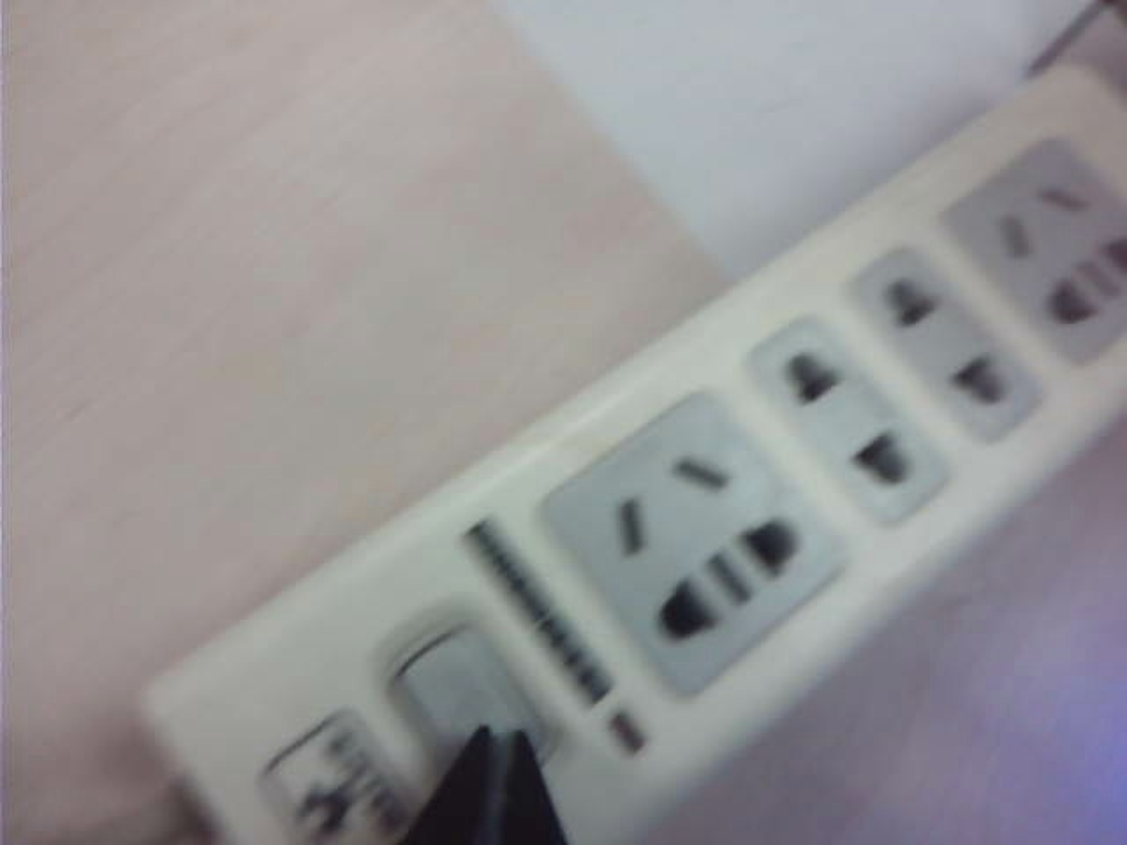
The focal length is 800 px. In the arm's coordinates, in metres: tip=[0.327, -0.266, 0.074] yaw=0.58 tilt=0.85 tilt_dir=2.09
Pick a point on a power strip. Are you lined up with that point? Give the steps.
Power strip: pixel (640, 580)
Going straight down, the gripper lands at: (501, 742)
Gap right in the image ≈ 0.019 m
Gap up in the image ≈ 0.021 m
Image right, in the arm's axes = (cos(yaw), sin(yaw)) = (cos(0.58), sin(0.58)) = (0.836, 0.548)
Image up, in the arm's axes = (-sin(yaw), cos(yaw)) = (-0.548, 0.836)
Move = gap right × image right + gap up × image up = 0.019 × (0.836, 0.548) + 0.021 × (-0.548, 0.836) = (0.004, 0.028) m
Goal = tip + move = (0.327, -0.266) + (0.004, 0.028) = (0.331, -0.238) m
Distance to move = √(0.004² + 0.028²) = 0.028 m
Lined up (within 0.02 m)? 0.028 ≥ 0.02, so no
